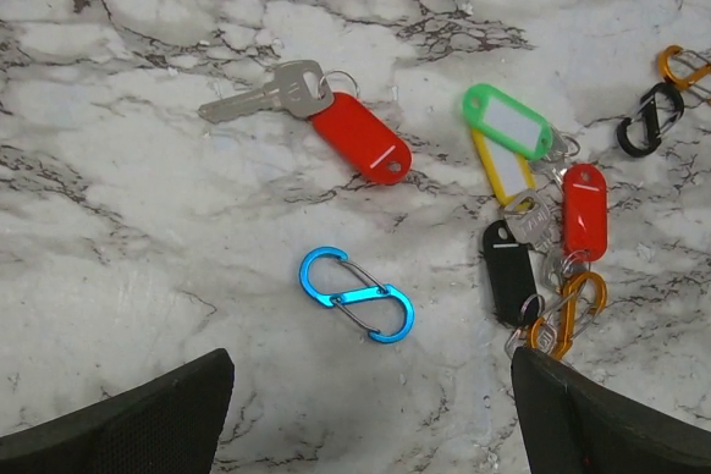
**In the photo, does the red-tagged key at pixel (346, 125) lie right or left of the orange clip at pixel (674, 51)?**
left

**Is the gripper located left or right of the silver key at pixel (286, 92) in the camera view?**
right

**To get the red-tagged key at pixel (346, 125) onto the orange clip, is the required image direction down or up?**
up

